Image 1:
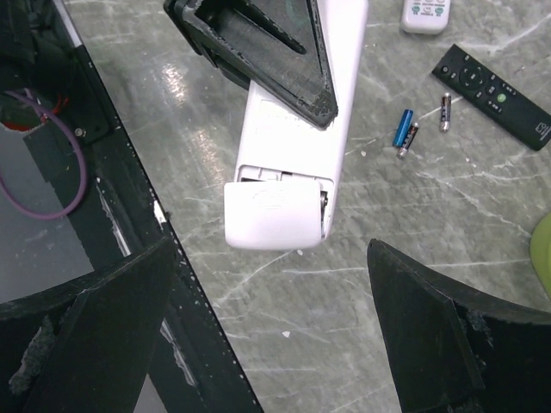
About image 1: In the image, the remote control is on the right.
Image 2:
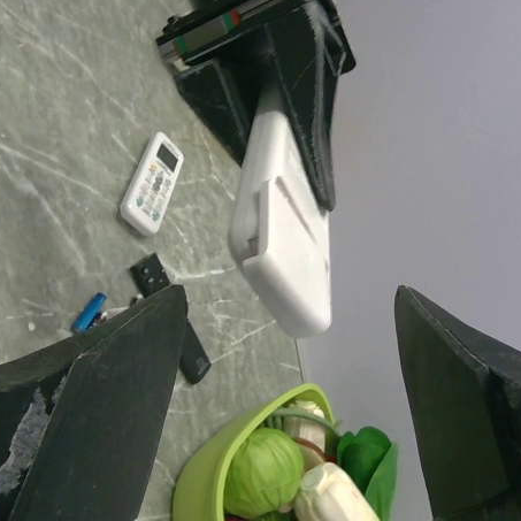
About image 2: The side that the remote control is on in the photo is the left.
